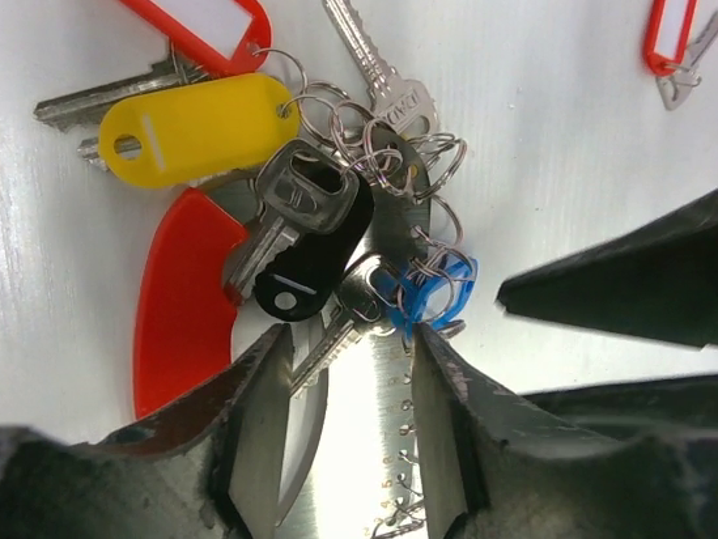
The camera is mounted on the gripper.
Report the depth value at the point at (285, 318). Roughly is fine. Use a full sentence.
The estimated depth of the point at (285, 318) from the camera is 14 centimeters.
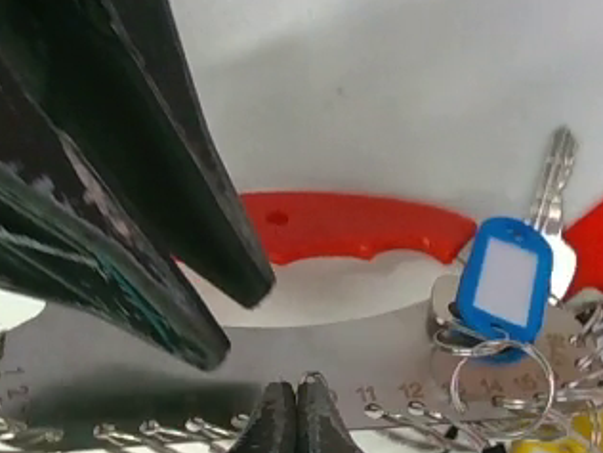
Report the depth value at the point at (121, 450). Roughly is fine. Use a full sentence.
The estimated depth of the point at (121, 450) from the camera is 17 centimeters.
